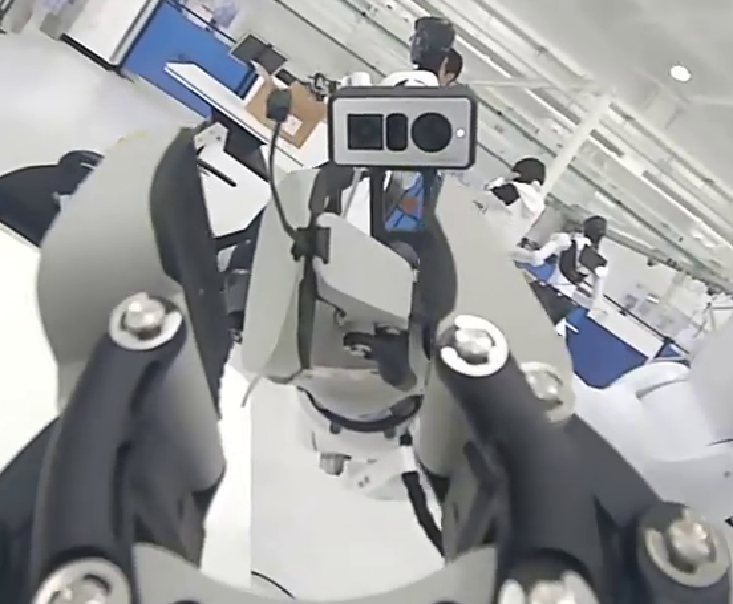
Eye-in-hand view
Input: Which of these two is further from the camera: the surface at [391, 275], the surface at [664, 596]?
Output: the surface at [391, 275]
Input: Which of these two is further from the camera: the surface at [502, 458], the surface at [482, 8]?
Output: the surface at [482, 8]
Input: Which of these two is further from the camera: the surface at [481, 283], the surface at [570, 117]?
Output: the surface at [570, 117]
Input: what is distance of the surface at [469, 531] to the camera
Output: 8.5 centimetres
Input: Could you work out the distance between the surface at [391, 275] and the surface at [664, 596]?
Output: 12.3 centimetres
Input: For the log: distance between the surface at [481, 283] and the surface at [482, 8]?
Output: 601.1 centimetres
